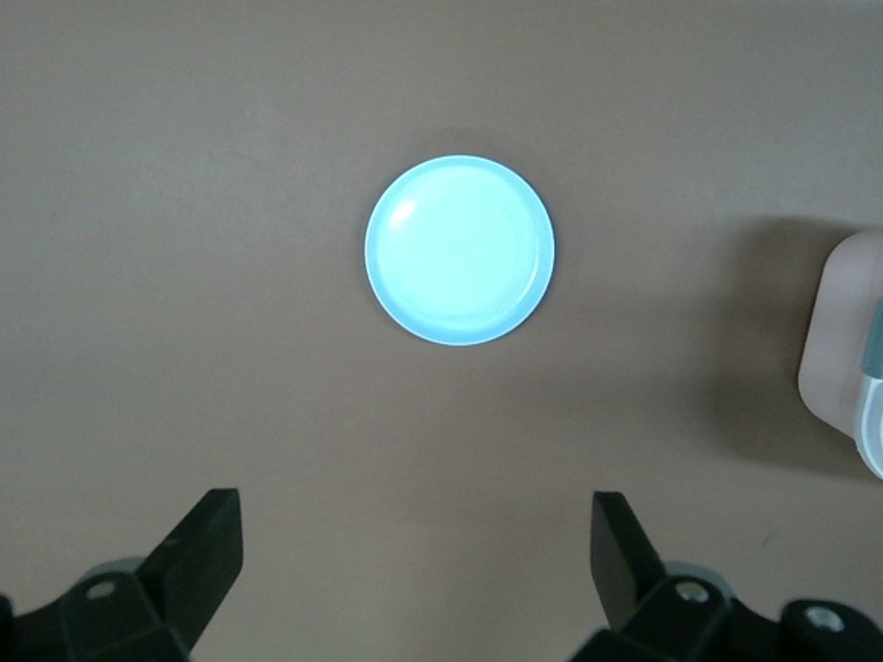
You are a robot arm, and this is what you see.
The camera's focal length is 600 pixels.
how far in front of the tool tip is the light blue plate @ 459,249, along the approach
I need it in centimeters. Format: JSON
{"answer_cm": 44.1}

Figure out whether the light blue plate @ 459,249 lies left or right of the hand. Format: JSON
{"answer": "right"}

